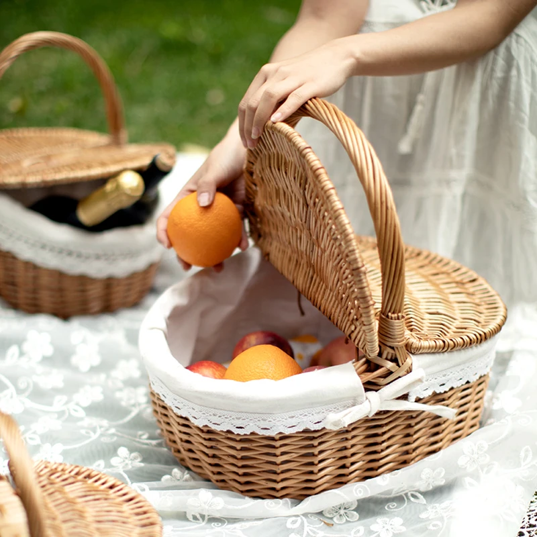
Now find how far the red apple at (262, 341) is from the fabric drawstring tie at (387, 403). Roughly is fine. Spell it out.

twenty-one centimetres

